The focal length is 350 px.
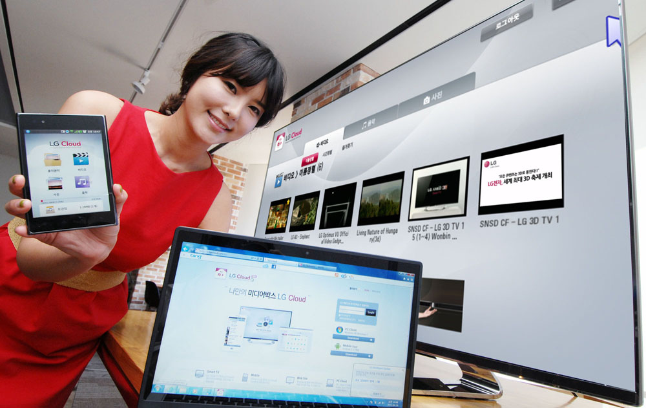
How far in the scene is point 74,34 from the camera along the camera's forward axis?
3.29m

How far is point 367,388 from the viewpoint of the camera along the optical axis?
65cm

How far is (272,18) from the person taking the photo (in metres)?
2.65

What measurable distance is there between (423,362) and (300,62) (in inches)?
99.3

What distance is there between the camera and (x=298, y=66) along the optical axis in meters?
3.06

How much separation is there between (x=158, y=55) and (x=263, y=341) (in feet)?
11.8

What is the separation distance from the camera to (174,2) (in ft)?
8.89

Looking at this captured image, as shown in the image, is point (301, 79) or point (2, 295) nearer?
point (2, 295)

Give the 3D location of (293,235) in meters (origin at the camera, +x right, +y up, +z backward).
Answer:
(-0.17, -0.18, -2.02)

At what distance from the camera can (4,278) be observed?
3.03ft

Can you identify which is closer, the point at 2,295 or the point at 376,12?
the point at 2,295

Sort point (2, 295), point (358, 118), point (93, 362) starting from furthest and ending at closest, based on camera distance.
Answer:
point (93, 362) > point (358, 118) > point (2, 295)

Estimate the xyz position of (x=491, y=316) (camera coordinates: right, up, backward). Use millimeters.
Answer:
(451, -301, -948)

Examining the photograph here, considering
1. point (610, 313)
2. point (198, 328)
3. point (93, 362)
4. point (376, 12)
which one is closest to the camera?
point (198, 328)

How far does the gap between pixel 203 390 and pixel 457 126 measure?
3.50ft

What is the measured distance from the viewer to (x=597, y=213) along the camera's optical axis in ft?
2.64

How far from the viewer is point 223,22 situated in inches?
111

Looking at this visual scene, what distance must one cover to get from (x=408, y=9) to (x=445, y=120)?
137 centimetres

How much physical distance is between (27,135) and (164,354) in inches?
17.7

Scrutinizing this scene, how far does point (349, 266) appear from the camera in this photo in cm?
68

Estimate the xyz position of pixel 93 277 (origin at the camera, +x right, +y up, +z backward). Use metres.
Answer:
(-0.64, -0.21, -0.99)

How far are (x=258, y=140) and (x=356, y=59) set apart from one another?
210 cm
